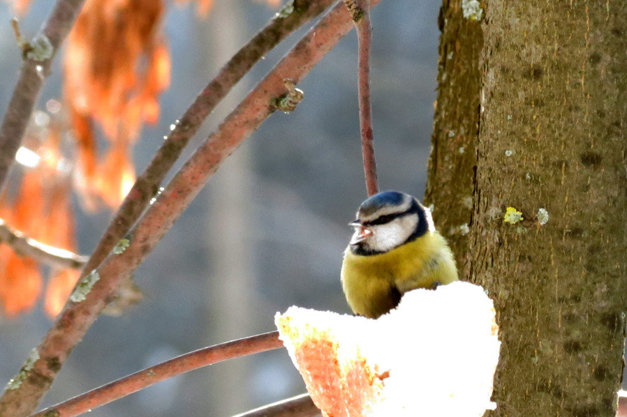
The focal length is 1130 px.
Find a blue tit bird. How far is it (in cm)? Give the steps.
Pixel: (393, 254)
Endpoints: (362, 315), (418, 202)
Size in the image = √((418 − 362)² + (315 − 202)²) = 126 px
Real size ≈ 5.3 cm
Depth = focal length × real size ÷ size in the image = 1130 × 5.3 ÷ 126 = 47.5 cm
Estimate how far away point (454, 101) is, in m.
0.532
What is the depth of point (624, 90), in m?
0.362
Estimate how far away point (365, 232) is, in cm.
47.9
